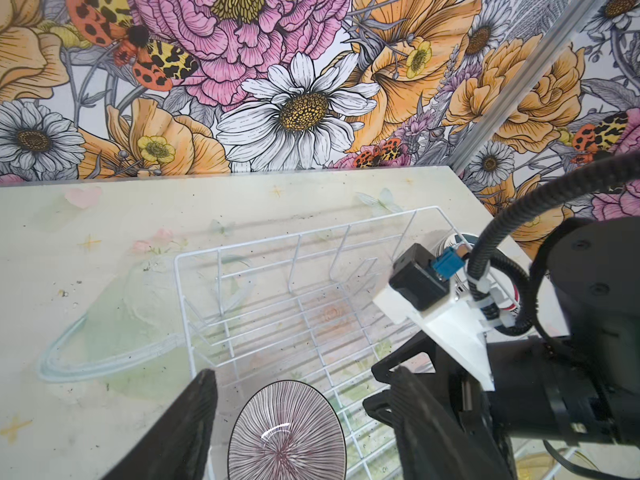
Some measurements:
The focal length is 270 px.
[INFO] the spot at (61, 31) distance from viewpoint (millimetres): 313
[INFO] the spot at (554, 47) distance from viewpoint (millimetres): 640
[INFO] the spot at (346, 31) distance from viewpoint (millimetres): 452
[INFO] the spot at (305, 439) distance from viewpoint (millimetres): 304
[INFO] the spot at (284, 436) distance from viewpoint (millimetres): 301
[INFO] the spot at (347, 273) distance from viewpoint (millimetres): 500
